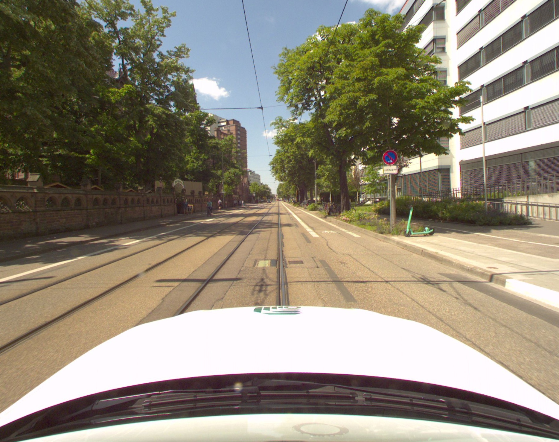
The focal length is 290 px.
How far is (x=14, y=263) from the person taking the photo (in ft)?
27.0

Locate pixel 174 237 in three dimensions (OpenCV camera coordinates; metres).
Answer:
(-4.71, 0.71, 12.89)

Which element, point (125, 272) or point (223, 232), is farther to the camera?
point (223, 232)

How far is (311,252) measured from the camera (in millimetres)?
8561

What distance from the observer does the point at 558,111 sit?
17.3 metres

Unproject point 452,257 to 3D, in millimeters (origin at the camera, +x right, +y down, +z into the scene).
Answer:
(4178, 848, 7251)

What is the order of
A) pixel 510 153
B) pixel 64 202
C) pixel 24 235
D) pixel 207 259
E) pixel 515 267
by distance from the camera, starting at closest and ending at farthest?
pixel 515 267
pixel 207 259
pixel 24 235
pixel 64 202
pixel 510 153

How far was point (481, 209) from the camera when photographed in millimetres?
14352

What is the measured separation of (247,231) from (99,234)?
25.1 feet

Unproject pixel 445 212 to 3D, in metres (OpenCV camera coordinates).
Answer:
(9.13, -0.52, 16.28)

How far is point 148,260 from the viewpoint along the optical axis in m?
7.76

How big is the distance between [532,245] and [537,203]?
332 inches

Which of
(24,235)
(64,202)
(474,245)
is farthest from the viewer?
(64,202)

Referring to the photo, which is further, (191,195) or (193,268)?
(191,195)

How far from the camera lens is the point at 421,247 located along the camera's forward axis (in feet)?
28.7

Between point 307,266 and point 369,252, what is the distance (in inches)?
107

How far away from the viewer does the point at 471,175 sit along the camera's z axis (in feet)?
84.0

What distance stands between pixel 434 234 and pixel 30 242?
16.1m

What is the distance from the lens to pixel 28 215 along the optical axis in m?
12.5

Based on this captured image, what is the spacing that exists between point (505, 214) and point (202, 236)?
14069 mm

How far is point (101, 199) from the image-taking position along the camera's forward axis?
17878mm

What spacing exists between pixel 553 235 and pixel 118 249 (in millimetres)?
14608

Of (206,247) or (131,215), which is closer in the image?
(206,247)
